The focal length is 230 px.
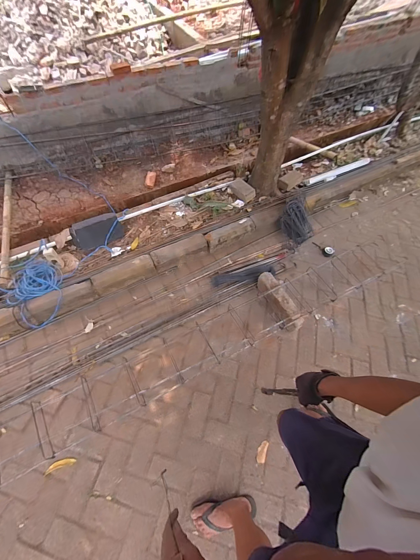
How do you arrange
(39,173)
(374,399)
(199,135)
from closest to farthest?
(374,399) → (39,173) → (199,135)

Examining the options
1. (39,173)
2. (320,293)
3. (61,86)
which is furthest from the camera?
(39,173)

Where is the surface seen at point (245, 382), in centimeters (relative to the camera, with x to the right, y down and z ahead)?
(19.3, 55.6, 126.5)

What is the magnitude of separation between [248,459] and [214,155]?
8.133 feet

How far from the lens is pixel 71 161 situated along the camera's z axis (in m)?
2.050

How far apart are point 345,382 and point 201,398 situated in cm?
83.5

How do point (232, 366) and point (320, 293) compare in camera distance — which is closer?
point (232, 366)

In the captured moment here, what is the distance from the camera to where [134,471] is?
1.039 m

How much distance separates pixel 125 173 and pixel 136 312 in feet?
4.703

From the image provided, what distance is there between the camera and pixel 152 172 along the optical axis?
211.4 cm

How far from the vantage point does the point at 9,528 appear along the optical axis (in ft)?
3.011

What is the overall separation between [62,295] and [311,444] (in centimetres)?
138.6

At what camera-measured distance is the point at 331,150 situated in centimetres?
216.9

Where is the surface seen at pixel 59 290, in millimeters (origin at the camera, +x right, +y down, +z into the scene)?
(-866, 58, 1338)

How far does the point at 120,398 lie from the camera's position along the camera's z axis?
1.176 metres

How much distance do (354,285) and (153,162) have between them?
6.522 feet

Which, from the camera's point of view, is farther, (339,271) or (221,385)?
(339,271)

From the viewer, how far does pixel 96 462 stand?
3.416 feet

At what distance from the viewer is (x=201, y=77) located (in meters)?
2.057

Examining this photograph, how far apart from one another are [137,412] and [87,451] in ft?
0.813

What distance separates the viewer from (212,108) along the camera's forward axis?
2.293 meters

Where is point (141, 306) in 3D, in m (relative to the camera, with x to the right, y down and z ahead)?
(-0.432, 0.167, 1.475)

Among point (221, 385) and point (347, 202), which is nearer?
point (221, 385)
